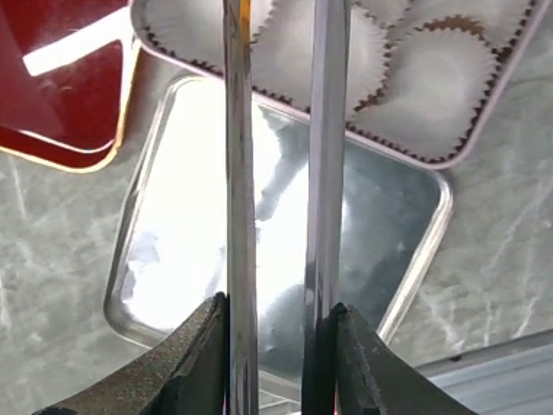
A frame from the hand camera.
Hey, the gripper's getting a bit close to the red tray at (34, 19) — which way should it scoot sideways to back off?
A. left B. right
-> B
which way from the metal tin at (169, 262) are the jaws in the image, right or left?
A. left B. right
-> B
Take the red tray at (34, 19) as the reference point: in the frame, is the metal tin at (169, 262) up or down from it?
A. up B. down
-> B
